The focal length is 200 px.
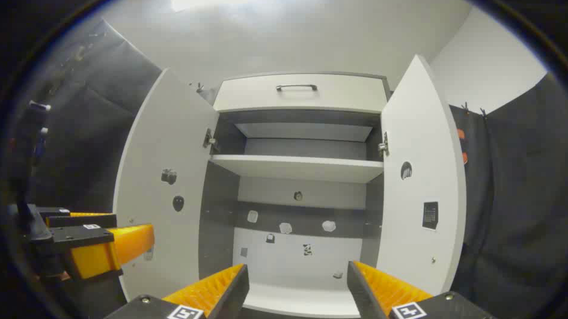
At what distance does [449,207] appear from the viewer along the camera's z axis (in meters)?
0.157

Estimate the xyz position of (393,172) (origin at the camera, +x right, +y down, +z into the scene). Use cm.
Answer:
(23.3, 2.6, 36.5)

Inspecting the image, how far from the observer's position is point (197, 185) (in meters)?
0.450

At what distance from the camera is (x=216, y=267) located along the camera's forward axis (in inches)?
19.99

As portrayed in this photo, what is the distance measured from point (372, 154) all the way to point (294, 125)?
0.888ft

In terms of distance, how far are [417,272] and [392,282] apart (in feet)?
0.590

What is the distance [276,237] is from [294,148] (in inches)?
15.42

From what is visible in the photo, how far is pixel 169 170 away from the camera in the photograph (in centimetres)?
34.4

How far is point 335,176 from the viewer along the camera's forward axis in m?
0.580

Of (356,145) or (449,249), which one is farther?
(356,145)

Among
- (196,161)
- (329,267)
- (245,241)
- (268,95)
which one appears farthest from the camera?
(245,241)

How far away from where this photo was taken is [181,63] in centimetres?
134.0

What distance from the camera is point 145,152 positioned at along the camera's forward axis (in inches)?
10.96

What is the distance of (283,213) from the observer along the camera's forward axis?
0.683m

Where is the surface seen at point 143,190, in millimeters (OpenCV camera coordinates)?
(-250, 50, 273)

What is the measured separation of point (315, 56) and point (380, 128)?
4.034ft

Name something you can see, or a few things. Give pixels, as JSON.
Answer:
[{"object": "shoe cabinet", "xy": [302, 170]}]

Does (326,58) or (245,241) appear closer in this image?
(245,241)
